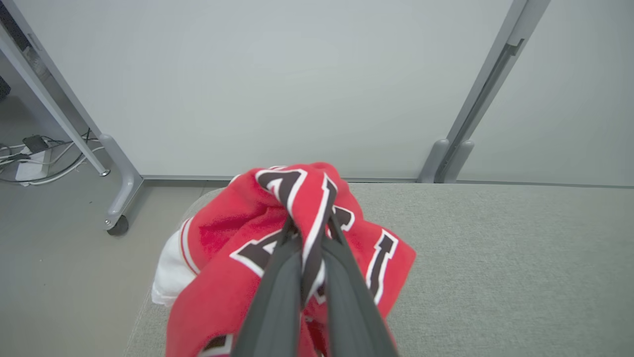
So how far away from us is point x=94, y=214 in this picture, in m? Close to 0.782m.
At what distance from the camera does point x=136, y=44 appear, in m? It's 0.481m away.
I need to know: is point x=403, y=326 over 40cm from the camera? no
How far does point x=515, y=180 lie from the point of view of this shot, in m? Close to 0.773m.
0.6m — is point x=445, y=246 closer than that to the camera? yes
